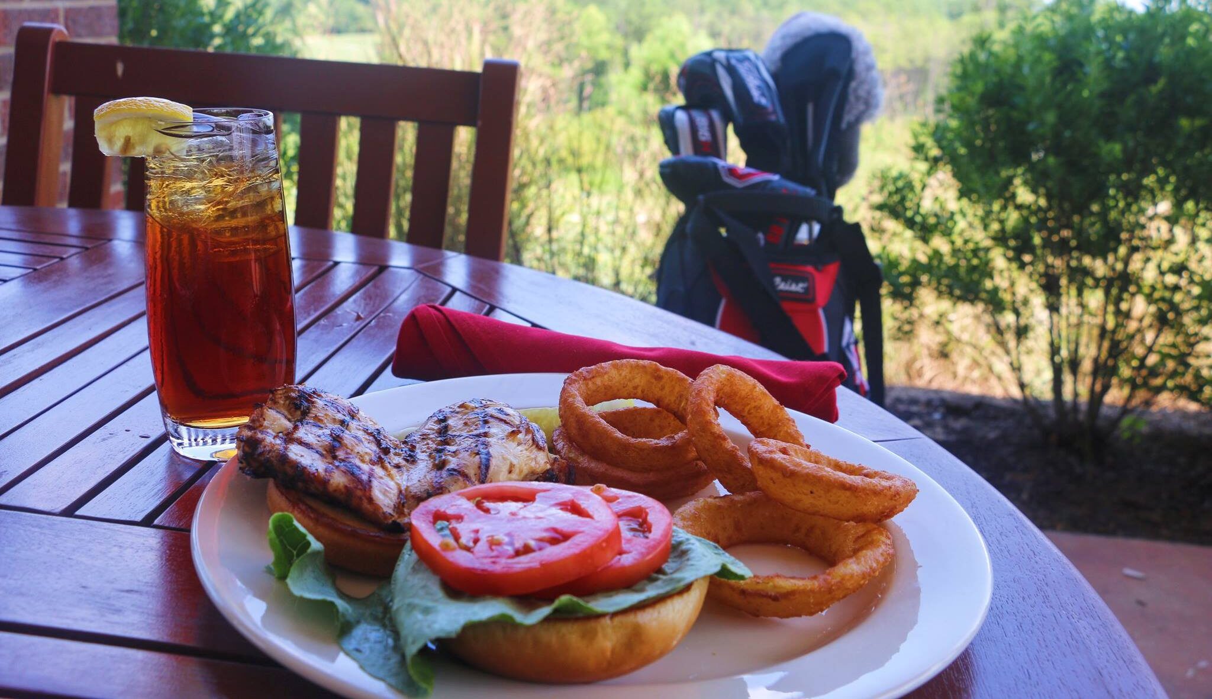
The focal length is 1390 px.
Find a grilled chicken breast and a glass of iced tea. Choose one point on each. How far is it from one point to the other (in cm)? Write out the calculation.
Grilled chicken breast: pixel (384, 460), depth ≈ 55.0 cm
Glass of iced tea: pixel (217, 276), depth ≈ 59.6 cm
Gap in the image plane ≈ 10.9 cm
Depth gap = 59.6 - 55.0 = 4.6 cm
Total distance = sqrt(gap in the image plane^2 + depth gap^2) = sqrt(10.9^2 + 4.6^2) = 11.8 cm
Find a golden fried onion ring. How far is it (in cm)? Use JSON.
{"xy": [798, 532], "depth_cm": 58.6}
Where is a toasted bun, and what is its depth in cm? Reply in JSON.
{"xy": [582, 641], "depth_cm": 45.7}
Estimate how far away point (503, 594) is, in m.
0.462
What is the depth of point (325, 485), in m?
0.519
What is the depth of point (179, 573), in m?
0.516
